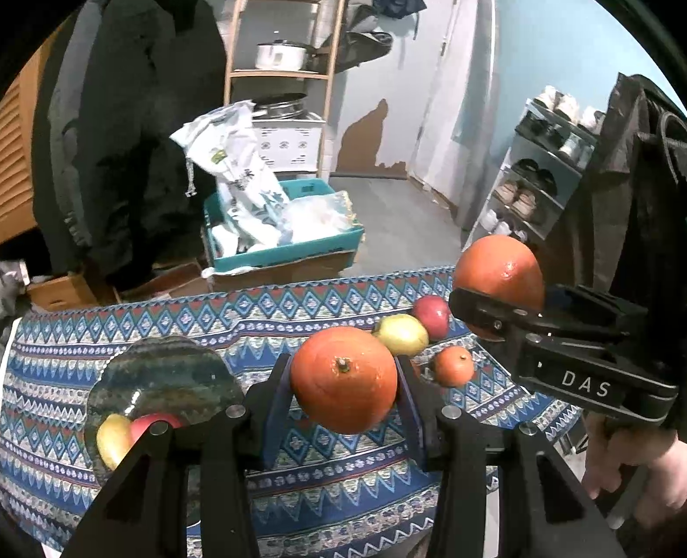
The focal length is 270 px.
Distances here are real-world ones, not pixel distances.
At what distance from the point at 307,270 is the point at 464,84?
163.0 centimetres

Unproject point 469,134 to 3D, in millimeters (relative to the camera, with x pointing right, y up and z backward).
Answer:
(800, 932, -1396)

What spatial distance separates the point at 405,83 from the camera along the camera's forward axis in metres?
1.35

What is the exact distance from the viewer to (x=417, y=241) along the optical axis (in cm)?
131.8

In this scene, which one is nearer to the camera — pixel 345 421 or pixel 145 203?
pixel 345 421

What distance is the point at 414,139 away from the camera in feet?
5.56

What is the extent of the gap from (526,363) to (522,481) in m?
0.05

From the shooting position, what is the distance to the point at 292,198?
745mm

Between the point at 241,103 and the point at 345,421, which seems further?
the point at 241,103

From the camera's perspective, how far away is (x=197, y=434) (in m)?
0.06

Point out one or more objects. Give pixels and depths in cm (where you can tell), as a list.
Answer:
- dark coat (133, 128)
- teal box (282, 249): 54.2 cm
- yellow apple (402, 333): 35.8 cm
- wooden shelf (278, 74): 55.8 cm
- patterned tablecloth (300, 310): 40.2 cm
- red apple (142, 426)

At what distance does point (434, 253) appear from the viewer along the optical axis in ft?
4.17

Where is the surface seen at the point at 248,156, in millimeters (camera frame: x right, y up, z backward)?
(-226, 298, -569)

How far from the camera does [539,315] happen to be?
0.315ft

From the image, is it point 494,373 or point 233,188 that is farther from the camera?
point 233,188

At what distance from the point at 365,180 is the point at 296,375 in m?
1.81

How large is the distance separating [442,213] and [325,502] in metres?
1.69

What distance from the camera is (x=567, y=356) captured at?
0.07 meters
